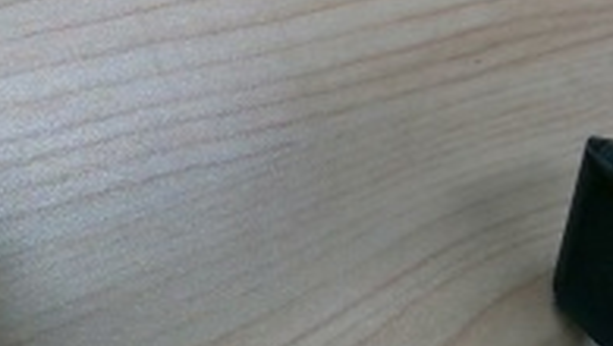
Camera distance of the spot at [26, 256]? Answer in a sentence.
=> The spot at [26, 256] is at a depth of 96 millimeters.
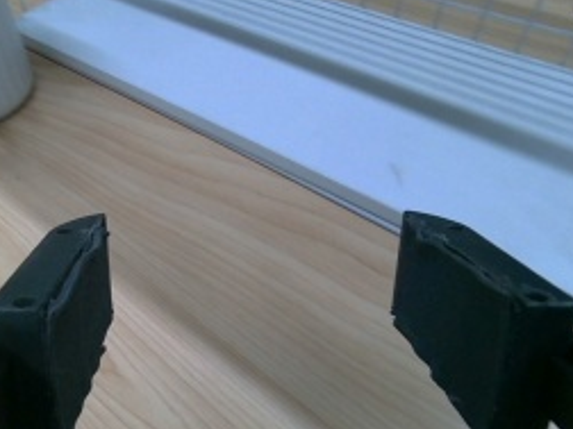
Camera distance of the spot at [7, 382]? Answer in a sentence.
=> The spot at [7, 382] is at a depth of 61 millimeters.
